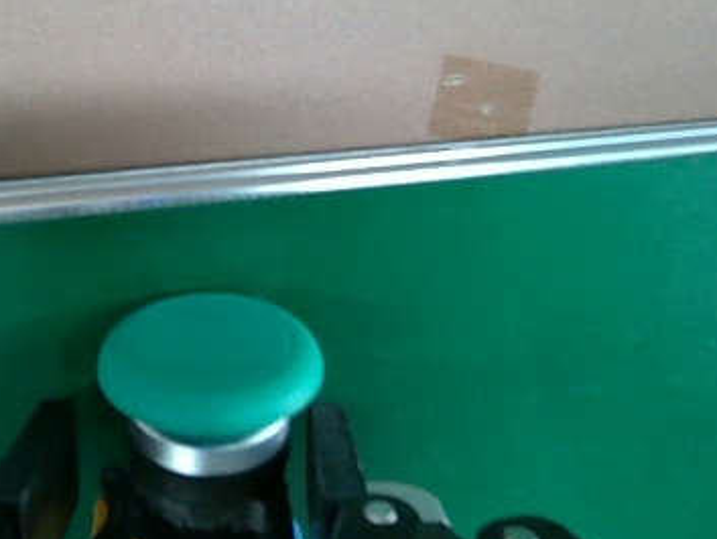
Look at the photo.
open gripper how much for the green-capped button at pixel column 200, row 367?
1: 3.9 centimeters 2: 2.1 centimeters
1: 3.9 centimeters
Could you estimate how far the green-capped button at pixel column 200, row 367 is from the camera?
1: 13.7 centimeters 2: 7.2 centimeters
1: 13.7 centimeters
